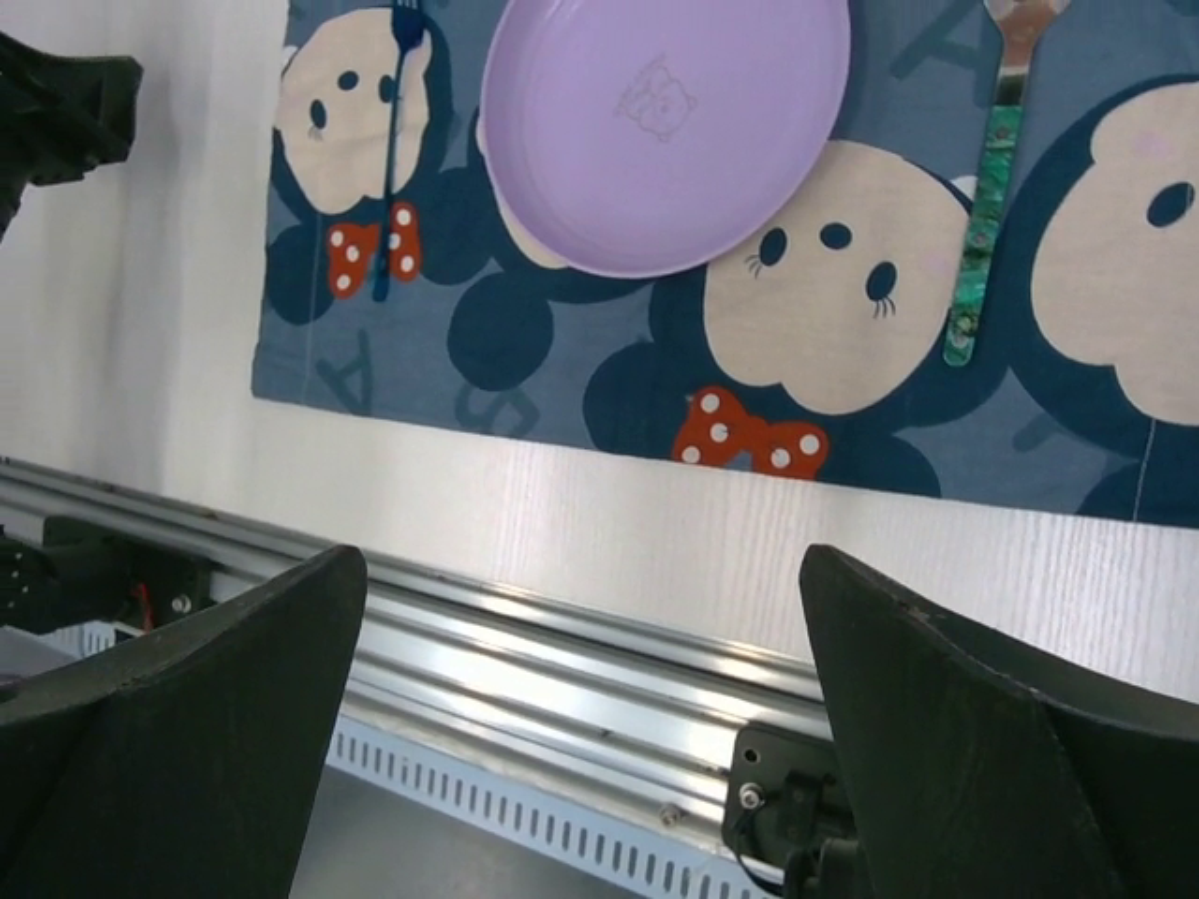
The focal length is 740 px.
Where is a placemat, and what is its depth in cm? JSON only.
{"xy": [780, 360], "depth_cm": 37.5}
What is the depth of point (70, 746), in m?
0.065
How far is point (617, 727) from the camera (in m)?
0.422
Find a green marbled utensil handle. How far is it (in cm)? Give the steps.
Position in the image: (1005, 117)
Edges: (955, 366), (1008, 105)
Size in pixels = √((1008 - 955)² + (366 - 105)²) = 266 px
Actual size ≈ 11.7 cm
Depth = focal length · actual size / size in pixels = 740 · 11.7 / 266 = 32.5 cm
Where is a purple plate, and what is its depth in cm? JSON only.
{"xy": [656, 126], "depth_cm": 39.4}
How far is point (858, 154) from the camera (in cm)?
35.5
